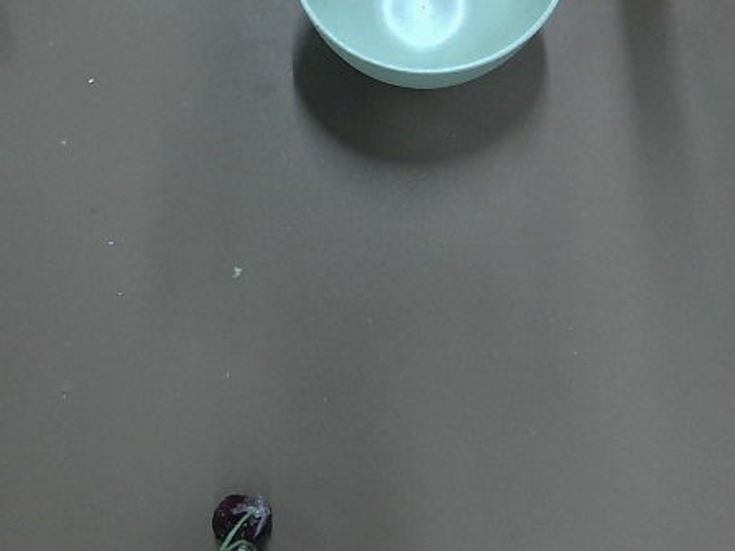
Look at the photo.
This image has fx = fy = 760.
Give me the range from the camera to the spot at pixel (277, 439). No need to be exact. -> 0.37 m
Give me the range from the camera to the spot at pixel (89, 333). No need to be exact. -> 0.39 m
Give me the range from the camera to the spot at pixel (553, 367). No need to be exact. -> 0.38 m
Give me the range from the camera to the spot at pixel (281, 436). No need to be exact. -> 0.37 m
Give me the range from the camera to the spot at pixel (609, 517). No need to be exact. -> 0.36 m
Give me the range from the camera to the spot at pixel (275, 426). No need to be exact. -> 0.37 m
